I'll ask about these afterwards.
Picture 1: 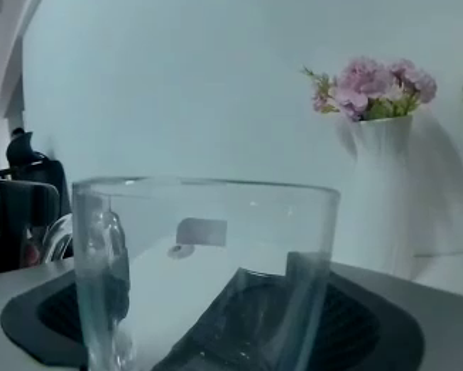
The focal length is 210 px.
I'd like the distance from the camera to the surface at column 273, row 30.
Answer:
Approx. 31.3 cm.
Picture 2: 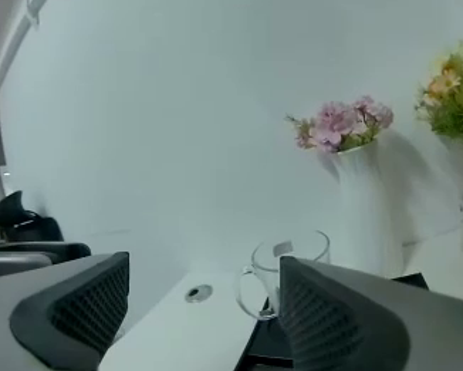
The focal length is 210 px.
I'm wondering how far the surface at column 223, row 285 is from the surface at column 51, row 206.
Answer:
Approx. 97.0 cm.
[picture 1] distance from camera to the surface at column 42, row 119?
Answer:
Approx. 96.5 cm.
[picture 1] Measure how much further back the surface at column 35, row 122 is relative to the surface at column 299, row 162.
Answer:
Approx. 69.1 cm.
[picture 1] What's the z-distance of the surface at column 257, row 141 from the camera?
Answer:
Approx. 39.3 cm.
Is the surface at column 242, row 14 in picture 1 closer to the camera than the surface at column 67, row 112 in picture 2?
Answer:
Yes.
